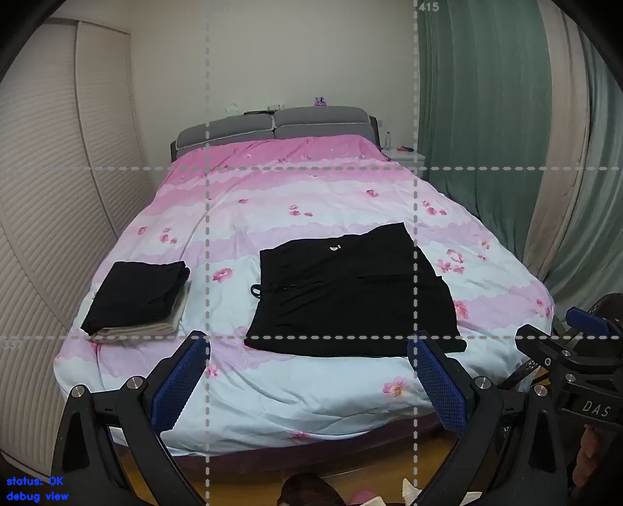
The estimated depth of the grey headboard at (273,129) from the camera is 180.3 cm.
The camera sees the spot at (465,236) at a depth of 78.6 cm.
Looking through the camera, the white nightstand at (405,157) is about 209.1 cm away.
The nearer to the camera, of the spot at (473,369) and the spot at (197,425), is the spot at (197,425).
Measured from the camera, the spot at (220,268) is 70.5 cm away.
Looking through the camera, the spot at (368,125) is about 186.2 cm away.
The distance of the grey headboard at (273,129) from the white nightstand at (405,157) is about 129.5 cm.
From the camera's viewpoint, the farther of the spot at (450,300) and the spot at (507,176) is the spot at (507,176).
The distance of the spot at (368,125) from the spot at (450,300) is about 188.7 cm.
